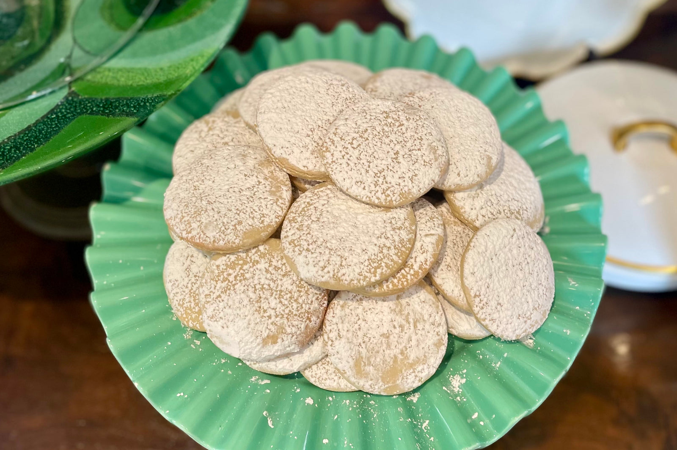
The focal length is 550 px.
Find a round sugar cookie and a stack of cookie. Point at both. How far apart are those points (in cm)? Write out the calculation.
Round sugar cookie: pixel (345, 240), depth ≈ 26.4 cm
Stack of cookie: pixel (353, 225), depth ≈ 26.8 cm
Offset across the image ≈ 0.8 cm
Depth offset = 26.8 - 26.4 = 0.4 cm
Total distance = √(offset across the image² + depth offset²) = √(0.8² + 0.4²) = 0.9 cm
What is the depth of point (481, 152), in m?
0.288
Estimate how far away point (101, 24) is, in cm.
36.7
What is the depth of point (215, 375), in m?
0.280
